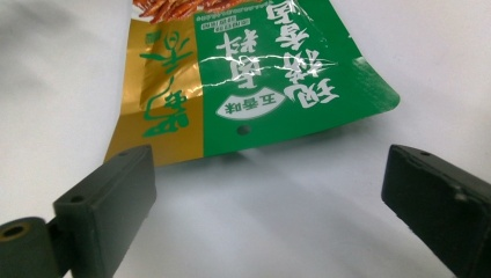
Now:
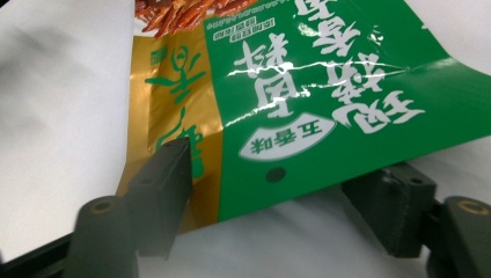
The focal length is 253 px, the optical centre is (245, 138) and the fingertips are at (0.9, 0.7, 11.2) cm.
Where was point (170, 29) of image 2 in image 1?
[165, 17]
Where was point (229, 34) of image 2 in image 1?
[214, 26]
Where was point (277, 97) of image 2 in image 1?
[246, 74]
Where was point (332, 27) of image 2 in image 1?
[290, 30]
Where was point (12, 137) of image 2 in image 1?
[10, 93]
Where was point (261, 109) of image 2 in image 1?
[233, 82]
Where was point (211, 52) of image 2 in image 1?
[198, 38]
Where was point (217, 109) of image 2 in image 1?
[199, 79]
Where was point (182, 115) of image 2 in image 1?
[171, 82]
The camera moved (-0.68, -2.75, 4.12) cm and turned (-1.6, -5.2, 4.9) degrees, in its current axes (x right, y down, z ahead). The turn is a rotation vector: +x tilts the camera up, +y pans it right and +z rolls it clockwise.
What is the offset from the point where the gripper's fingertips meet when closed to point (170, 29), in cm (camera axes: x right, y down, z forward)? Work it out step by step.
In image 1: (165, 17)
Lens distortion: small, but the shift is too small to rely on once the turn is undone
Estimated depth ≈ 16.8 cm
Right of the camera = (x - centre x) * depth / focal length = (170 - 245) * 16.8 / 253 = -5.0 cm
Down from the camera = (y - centre y) * depth / focal length = (29 - 138) * 16.8 / 253 = -7.2 cm
From the fingertips = (right, down, depth) - fingertips = (-5.0, -7.2, 16.8) - (0.9, 0.7, 11.2) = (-5.9, -7.9, 5.6) cm
Is that point where the fingertips would close? no
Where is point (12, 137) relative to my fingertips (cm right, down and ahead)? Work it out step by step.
In image 1: (10, 93)
Lens distortion: small
Without the rotation = (10, 93) rotated by (1.6, 5.2, -4.9) degrees = (46, 107)
Parallax in x = 46 - 12 = 34 px
Pixels from centre = 46 - 245 = -199 px
Depth = (focal length * move right - pixels from centre * move ahead) / parallax = (253 * (-0.68) - (-199) * 4.12) / 34 = (-172.04 - (-819.88)) / 34 = 647.84 / 34 = 19.1 cm
Right of the camera ≈ -17.8 cm
Down from the camera ≈ -0.1 cm
From the fingertips = (right, down, depth) - fingertips = (-17.8, -0.1, 19.1) - (0.9, 0.7, 11.2) = (-18.7, -0.8, 7.9) cm
Is that point where the fingertips would close? no
